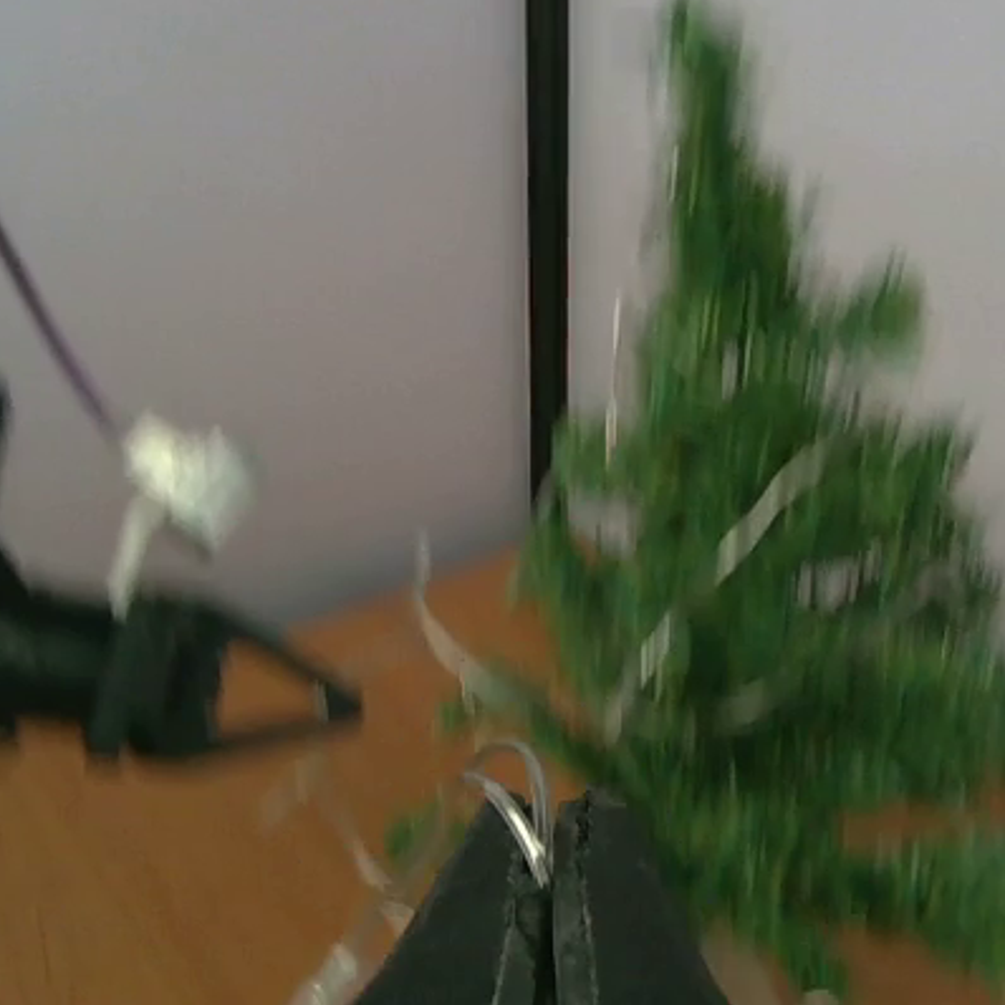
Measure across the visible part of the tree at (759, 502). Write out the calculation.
Actual size ≈ 16.2 cm
Edges: (520, 563), (968, 450)
Size in pixels = √((968 − 520)² + (563 − 450)²) = 462 px
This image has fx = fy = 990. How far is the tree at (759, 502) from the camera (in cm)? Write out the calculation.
Distance = focal length × actual size / size in pixels = 990 × 16.2 / 462 = 34.7 cm
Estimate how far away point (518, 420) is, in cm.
105.2
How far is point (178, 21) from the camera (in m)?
0.703
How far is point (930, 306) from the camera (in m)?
0.697
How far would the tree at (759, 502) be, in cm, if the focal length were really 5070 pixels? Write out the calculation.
Distance = focal length × actual size / size in pixels = 5070 × 16.2 / 462 = 177.8 cm
